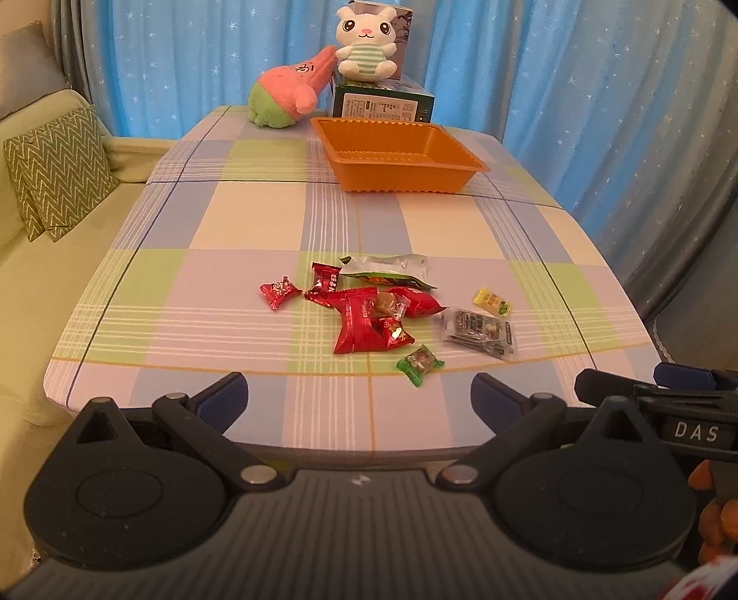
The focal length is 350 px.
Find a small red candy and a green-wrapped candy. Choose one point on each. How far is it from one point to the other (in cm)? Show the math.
Small red candy: pixel (276, 291), depth ≈ 36.0 cm
Green-wrapped candy: pixel (419, 363), depth ≈ 32.2 cm
Gap across the image ≈ 16.0 cm
Depth gap = 36.0 - 32.2 = 3.8 cm
Straight-line distance = √(gap across the image² + depth gap²) = √(16.0² + 3.8²) = 16.4 cm
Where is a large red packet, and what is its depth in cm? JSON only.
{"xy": [356, 319], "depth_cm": 33.0}
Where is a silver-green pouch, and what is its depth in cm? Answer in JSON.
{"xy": [390, 270], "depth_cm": 39.7}
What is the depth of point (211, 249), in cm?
41.3
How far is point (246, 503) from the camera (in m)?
0.050
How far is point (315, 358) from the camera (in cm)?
32.8
